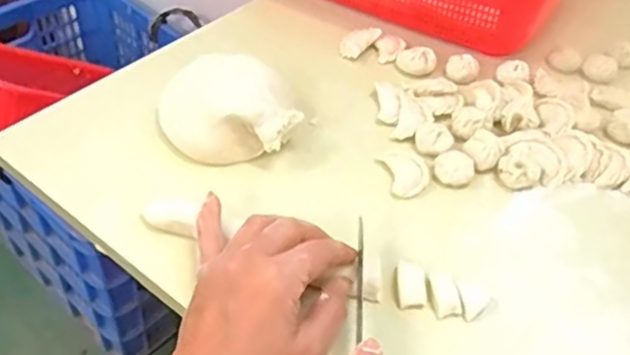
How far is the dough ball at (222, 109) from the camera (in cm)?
45.9
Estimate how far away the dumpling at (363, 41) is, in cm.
56.0
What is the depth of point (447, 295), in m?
0.373
